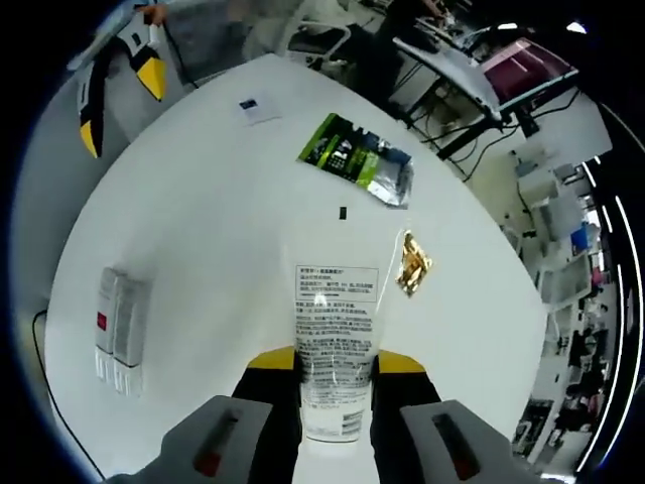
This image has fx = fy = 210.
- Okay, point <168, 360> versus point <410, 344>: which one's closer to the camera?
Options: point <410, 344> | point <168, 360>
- point <168, 360>
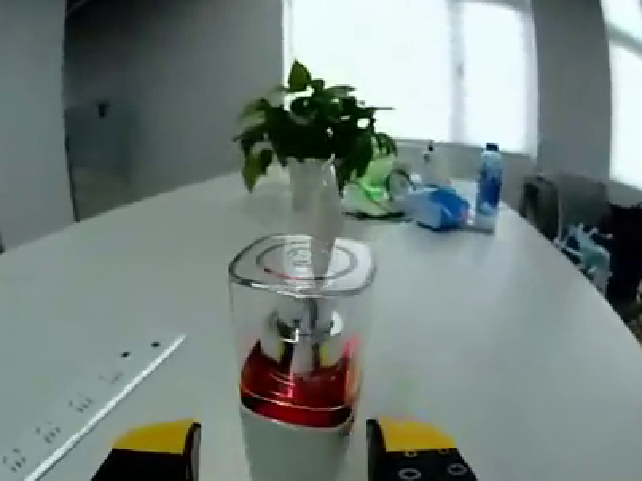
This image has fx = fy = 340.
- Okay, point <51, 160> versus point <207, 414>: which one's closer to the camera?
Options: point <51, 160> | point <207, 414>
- point <207, 414>
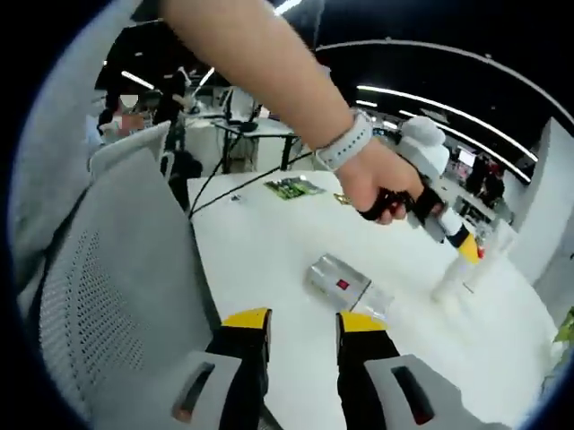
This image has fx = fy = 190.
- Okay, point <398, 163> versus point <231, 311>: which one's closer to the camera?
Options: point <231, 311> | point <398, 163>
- point <398, 163>
